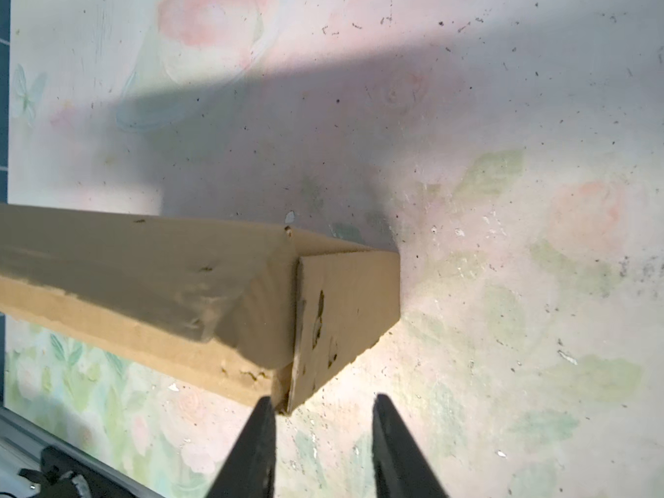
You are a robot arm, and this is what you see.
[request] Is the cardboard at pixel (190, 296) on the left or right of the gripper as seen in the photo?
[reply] Left, judging by the image.
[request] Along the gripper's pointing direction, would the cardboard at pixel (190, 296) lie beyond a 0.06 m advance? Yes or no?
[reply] no
